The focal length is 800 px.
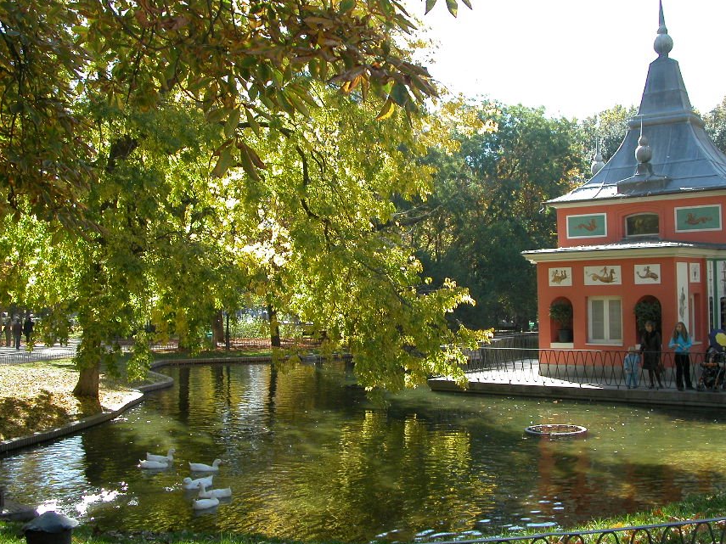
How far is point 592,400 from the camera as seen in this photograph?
953 inches

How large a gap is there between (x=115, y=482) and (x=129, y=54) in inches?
355

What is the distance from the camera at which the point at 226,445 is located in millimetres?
17908

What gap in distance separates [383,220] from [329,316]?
2720 millimetres

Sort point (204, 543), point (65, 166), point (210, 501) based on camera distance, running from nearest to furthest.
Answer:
point (65, 166) < point (204, 543) < point (210, 501)

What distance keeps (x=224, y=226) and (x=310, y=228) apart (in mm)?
2282

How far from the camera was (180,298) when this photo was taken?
40.6 feet

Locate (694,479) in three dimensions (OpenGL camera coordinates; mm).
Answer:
(5814, -3635, -14044)

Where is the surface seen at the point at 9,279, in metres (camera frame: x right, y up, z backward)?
(-6.55, -0.14, -14.92)

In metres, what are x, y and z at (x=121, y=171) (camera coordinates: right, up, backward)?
(-3.77, 1.58, -12.48)

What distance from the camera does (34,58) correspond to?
298 inches

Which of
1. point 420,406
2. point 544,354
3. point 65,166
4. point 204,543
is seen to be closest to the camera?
point 65,166

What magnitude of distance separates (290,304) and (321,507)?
3.52m

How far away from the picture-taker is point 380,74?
5657 mm

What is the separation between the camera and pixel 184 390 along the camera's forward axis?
28.8m

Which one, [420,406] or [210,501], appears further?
[420,406]

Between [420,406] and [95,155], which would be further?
[420,406]

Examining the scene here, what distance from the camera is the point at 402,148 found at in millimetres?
23601

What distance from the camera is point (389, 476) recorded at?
1458 cm

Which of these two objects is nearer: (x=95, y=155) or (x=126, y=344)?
(x=95, y=155)

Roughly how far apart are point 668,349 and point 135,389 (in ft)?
58.4

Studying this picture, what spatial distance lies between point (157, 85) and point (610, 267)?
19606 mm

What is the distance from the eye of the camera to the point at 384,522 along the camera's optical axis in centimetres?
1159
